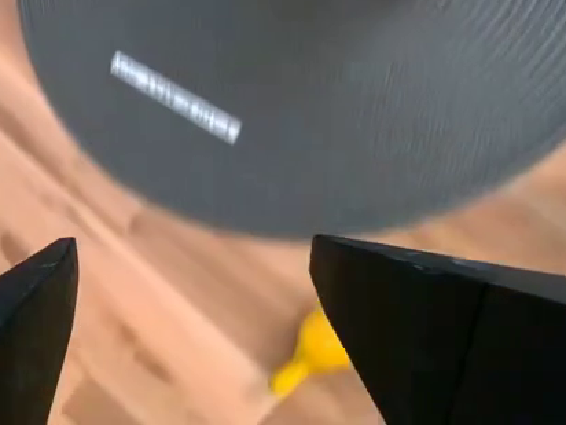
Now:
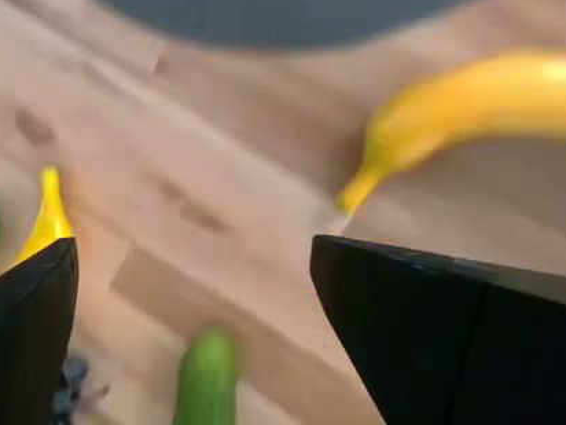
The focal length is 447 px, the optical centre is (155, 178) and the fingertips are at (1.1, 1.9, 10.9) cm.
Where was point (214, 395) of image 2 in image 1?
out of view
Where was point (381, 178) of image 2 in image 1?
[310, 370]
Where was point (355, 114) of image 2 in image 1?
[294, 303]
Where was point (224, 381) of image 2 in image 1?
out of view
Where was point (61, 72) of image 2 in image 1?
[47, 208]
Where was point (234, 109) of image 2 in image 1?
[193, 277]
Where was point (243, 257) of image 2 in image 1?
[184, 410]
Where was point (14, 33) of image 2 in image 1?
[11, 165]
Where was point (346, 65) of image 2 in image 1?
[294, 258]
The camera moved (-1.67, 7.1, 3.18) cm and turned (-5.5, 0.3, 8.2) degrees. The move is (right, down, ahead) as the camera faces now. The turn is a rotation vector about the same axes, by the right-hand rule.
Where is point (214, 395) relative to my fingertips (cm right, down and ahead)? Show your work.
Match in image 1: out of view, so can't triangulate
Depth by eye ≈ 26.0 cm
Right of the camera = (x - centre x) × depth / focal length = (214 - 155) × 26.0 / 447 = 3.4 cm
Down from the camera = (y - centre y) × depth / focal length = (395 - 178) × 26.0 / 447 = 12.6 cm
From the fingertips = (right, down, depth) - fingertips = (3.4, 12.6, 26.0) - (1.1, 1.9, 10.9) = (2.3, 10.7, 15.1) cm
Would closing now pinch that exact spot? no
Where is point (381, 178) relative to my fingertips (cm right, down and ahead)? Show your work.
Match in image 1: (310, 370)
Lens distortion: small
Without the rotation = (310, 370) rotated by (5.5, -0.3, -8.2) degrees = (324, 298)
Parallax in y = 298 - 178 = 120 px
Pixels from centre = 298 - 178 = 120 px
Depth = (focal length × move down - pixels from centre × move ahead) / parallax = (447 × 7.1 - 120 × 3.18) / 120 = (3173.7 - 381.6) / 120 = 2792.1 / 120 = 23.3 cm
Right of the camera = (x - centre x) × depth / focal length = (381 - 155) × 23.3 / 447 = 11.8 cm
Down from the camera = (y - centre y) × depth / focal length = (178 - 178) × 23.3 / 447 = 0.0 cm
From the fingertips = (right, down, depth) - fingertips = (11.8, 0.0, 23.3) - (1.1, 1.9, 10.9) = (10.7, -1.9, 12.4) cm
Would closing now pinch that exact spot? no
